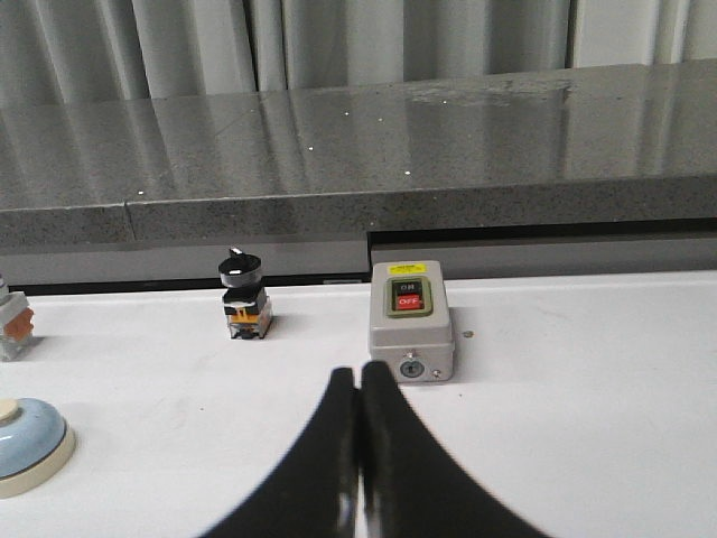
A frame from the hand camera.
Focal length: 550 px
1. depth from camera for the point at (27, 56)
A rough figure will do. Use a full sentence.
Seen from the camera, the point at (27, 56) lies at a depth of 114cm.
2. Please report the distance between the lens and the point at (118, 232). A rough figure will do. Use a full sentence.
In this image, the depth of the point at (118, 232) is roughly 52cm.
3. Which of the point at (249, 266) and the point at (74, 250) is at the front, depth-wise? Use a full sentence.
When the point at (249, 266) and the point at (74, 250) are compared by distance to the camera, the closer is the point at (249, 266).
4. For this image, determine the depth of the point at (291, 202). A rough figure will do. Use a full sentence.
The distance between the lens and the point at (291, 202) is 50cm.
